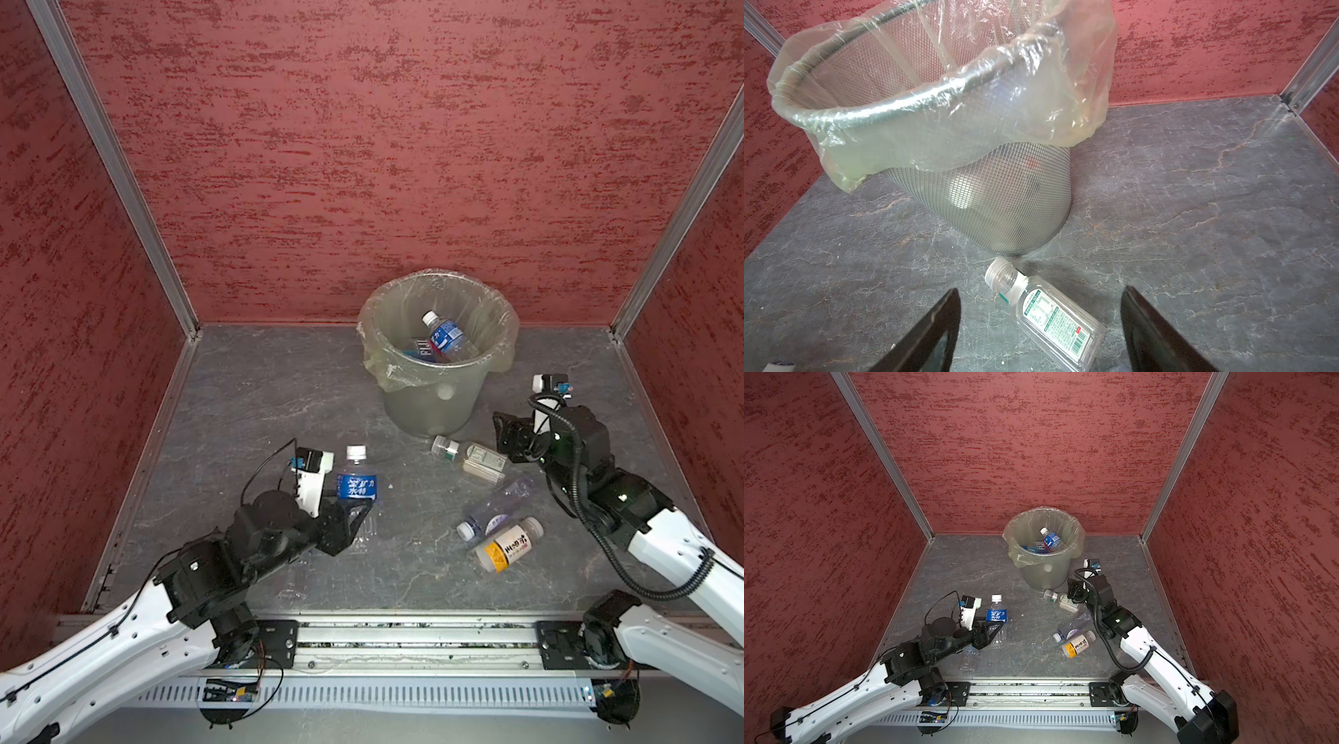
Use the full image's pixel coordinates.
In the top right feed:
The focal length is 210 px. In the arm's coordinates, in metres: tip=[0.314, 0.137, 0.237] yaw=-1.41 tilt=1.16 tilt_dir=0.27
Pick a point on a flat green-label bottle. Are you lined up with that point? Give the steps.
Flat green-label bottle: at (1053, 321)
Spot straight below the gripper: (1072, 335)
Error right in the image ~ -0.019 m
Error up in the image ~ 0.012 m
Image right, in the arm's axes = (cos(yaw), sin(yaw)) = (cos(-1.41), sin(-1.41)) = (0.160, -0.987)
Image up, in the arm's axes = (-sin(yaw), cos(yaw)) = (0.987, 0.160)
Move = error right * image right + error up * image up = -0.019 * (0.160, -0.987) + 0.012 * (0.987, 0.160) = (0.009, 0.021) m
Target = tip + move = (0.314, 0.137) + (0.009, 0.021) = (0.323, 0.158) m
Distance to move = sqrt(0.009**2 + 0.021**2) = 0.023 m
Lined up (within 0.02 m)? 0.023 >= 0.02, so no
